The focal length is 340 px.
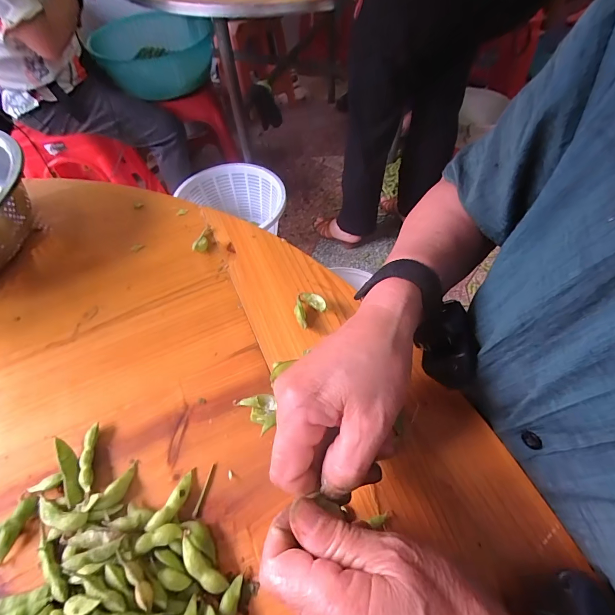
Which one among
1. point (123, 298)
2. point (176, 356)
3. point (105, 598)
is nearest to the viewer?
point (105, 598)

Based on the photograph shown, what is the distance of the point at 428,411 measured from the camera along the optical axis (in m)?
0.277

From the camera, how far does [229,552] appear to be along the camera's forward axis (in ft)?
0.748

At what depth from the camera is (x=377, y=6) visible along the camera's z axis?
0.815 m

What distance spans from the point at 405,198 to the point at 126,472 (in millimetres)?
1402

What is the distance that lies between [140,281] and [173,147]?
38.55 inches

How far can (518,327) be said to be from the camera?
208 millimetres

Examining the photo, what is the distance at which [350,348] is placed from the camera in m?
0.200

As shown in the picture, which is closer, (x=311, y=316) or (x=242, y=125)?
(x=311, y=316)

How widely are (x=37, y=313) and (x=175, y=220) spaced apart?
17.0 centimetres

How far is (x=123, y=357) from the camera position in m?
0.310

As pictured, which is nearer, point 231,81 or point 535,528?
point 535,528

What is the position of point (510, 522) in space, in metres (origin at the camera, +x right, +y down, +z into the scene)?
(0.139, 0.147, 0.233)

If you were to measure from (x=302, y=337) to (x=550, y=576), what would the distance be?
231mm

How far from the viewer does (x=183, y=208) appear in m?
0.415

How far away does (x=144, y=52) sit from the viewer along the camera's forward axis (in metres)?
1.295

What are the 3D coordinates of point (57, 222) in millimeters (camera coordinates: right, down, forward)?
(-303, -104, 416)

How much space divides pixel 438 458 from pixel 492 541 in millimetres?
57

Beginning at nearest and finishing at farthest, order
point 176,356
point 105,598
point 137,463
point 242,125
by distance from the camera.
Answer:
point 105,598, point 137,463, point 176,356, point 242,125

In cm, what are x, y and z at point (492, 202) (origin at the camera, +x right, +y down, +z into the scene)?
(14.5, -8.2, 26.8)

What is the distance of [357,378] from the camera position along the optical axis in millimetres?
189

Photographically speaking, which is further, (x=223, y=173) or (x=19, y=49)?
(x=223, y=173)

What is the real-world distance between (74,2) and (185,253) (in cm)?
101.5
